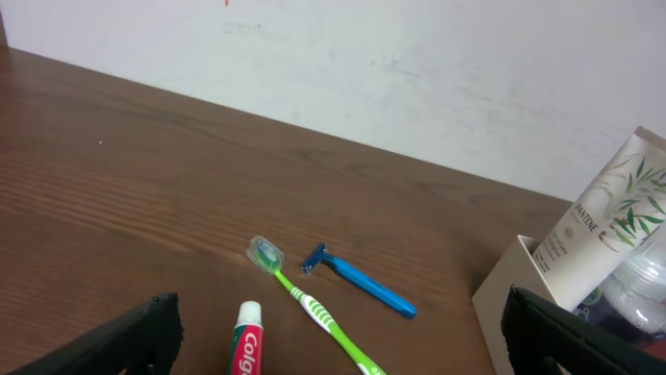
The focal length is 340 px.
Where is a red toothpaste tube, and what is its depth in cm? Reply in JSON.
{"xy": [248, 329], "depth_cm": 23.9}
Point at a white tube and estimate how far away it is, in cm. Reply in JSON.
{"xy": [616, 214], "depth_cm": 24.0}
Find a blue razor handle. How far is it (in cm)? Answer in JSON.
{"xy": [352, 275], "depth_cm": 32.5}
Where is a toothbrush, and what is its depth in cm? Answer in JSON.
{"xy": [264, 254], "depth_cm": 31.5}
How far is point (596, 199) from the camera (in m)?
0.260
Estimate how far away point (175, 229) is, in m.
0.329
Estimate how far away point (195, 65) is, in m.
0.567
